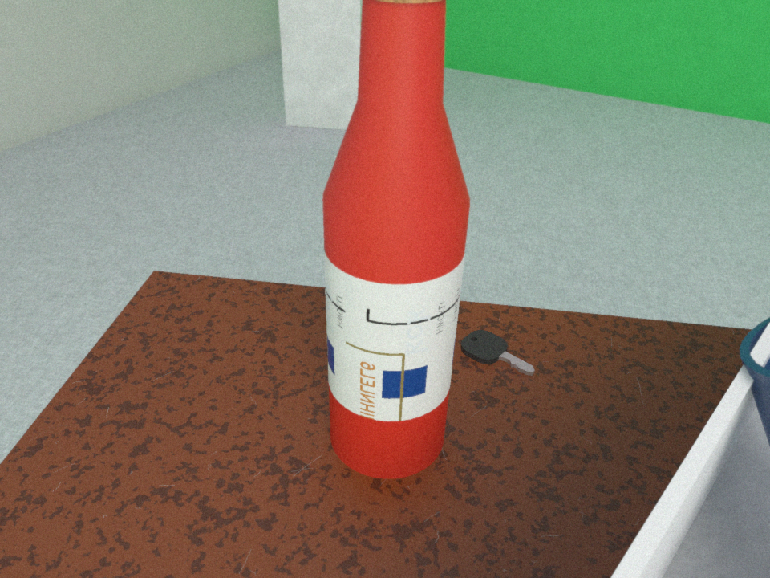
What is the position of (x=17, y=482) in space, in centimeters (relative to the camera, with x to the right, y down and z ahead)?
(-17.6, 9.3, 30.9)

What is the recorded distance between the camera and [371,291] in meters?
0.255

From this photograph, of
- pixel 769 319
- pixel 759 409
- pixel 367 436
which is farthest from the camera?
pixel 367 436

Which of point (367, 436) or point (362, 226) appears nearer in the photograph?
point (362, 226)

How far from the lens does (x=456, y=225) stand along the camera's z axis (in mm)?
249

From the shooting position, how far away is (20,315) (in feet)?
5.597

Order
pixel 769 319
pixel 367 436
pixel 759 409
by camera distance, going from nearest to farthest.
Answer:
pixel 759 409, pixel 769 319, pixel 367 436

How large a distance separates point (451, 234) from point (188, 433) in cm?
18.3

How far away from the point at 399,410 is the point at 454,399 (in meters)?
0.080

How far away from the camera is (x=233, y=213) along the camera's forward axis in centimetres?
219.7

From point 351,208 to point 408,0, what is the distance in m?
0.074

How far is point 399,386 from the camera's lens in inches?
11.09

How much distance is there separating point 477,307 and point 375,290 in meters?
0.195

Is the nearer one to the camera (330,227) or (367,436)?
(330,227)

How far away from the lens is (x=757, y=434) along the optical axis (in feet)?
1.125

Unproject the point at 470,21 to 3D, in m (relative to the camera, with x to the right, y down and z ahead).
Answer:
(0.464, -1.454, 3.509)

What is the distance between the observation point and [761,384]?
19.8 cm

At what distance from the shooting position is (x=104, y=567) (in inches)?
10.80

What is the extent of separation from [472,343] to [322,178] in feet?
6.944

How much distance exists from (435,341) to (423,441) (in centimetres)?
6.1

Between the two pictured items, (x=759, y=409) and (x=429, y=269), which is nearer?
(x=759, y=409)

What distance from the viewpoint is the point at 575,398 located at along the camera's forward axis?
0.366 meters

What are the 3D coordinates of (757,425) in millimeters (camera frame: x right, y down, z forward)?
(201, 73, 349)
